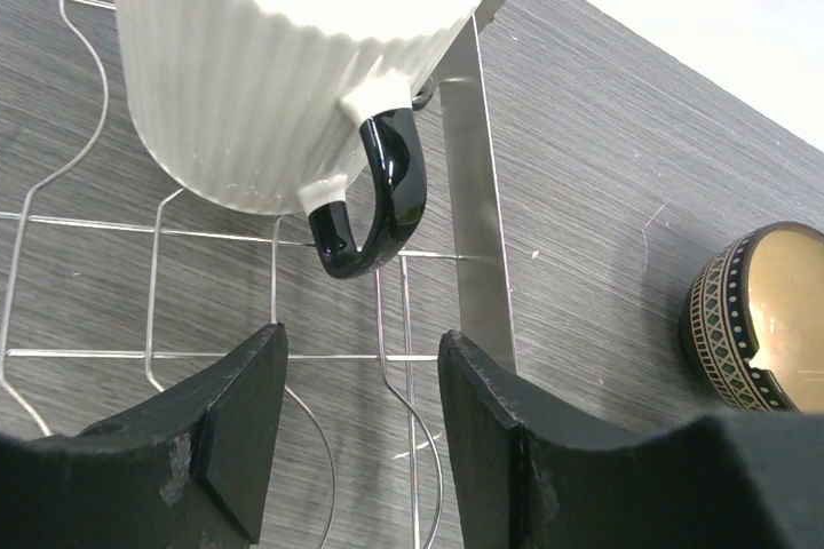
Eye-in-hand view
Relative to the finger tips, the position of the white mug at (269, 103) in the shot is higher.
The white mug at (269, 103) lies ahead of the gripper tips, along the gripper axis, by 0.024 metres.
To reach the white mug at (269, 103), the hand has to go left.
